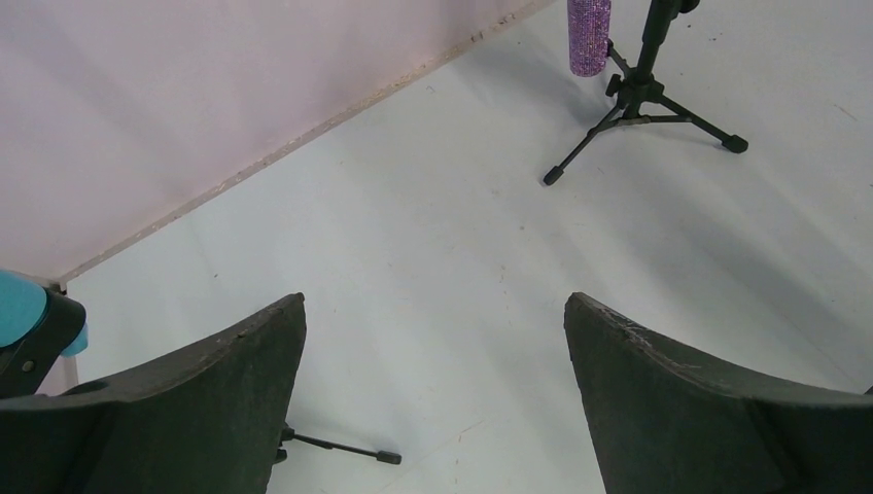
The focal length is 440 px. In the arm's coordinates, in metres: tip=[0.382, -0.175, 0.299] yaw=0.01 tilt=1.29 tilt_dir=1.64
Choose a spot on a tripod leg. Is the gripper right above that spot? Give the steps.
Tripod leg: pixel (735, 143)
Spot straight below the gripper: (506, 390)
Offset right in the image ≈ 0.242 m
Offset up in the image ≈ 0.226 m
Image right, in the arm's axes = (cos(yaw), sin(yaw)) = (cos(0.01), sin(0.01)) = (1.000, 0.010)
Image up, in the arm's axes = (-sin(yaw), cos(yaw)) = (-0.010, 1.000)
Move = offset right · image right + offset up · image up = 0.242 · (1.000, 0.010) + 0.226 · (-0.010, 1.000) = (0.240, 0.228) m
New position = tip + move = (0.382, -0.175) + (0.240, 0.228) = (0.622, 0.053) m
Length of the move = √(0.240² + 0.228²) = 0.331 m
Lined up (within 0.02 m)? 0.331 ≥ 0.02, so no
